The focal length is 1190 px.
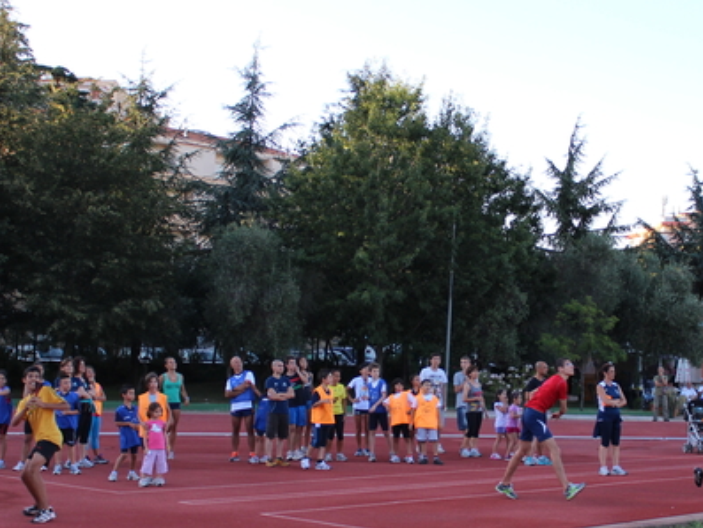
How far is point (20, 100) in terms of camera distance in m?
45.7

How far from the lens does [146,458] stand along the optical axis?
15915 mm

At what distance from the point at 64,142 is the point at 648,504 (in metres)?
31.9

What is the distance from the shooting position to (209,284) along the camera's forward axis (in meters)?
45.7

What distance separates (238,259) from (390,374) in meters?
9.09

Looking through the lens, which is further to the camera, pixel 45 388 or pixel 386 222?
pixel 386 222

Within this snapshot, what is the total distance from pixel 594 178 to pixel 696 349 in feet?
33.5

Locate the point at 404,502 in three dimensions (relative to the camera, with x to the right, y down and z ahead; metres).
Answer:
(0.64, 2.87, 14.15)

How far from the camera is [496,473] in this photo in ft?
60.6

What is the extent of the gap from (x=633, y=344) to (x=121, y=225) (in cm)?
2352

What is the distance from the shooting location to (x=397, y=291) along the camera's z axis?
144ft

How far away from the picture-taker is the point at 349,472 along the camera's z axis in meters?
18.4

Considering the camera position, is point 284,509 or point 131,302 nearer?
point 284,509

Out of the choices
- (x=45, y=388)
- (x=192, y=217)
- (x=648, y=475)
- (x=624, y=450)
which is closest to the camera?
(x=45, y=388)

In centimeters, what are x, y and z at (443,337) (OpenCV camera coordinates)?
(362, 289, 4643)

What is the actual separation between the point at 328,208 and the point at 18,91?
1222 cm

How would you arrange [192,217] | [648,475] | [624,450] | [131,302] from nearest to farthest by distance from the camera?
[648,475] < [624,450] < [131,302] < [192,217]

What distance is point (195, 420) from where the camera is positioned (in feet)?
106

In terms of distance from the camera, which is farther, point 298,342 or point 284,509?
point 298,342

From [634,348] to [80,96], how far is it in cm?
2570

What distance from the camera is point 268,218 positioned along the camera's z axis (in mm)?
49679

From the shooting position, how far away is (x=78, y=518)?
12.3 meters

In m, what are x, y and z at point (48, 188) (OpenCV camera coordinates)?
(-10.30, -2.53, 41.71)
